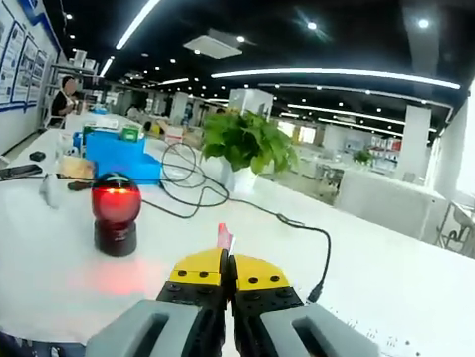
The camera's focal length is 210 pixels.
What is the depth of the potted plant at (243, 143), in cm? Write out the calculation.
Actual size ≈ 25.0 cm
Endpoints: (225, 111), (261, 172)
Size in the image = √((261 - 225)² + (172 - 111)²) = 71 px
Distance from the camera = focal length · actual size / size in the image = 210 · 25.0 / 71 = 73.9 cm
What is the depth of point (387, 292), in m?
0.27
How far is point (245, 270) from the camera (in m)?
0.09
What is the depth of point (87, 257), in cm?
24.6
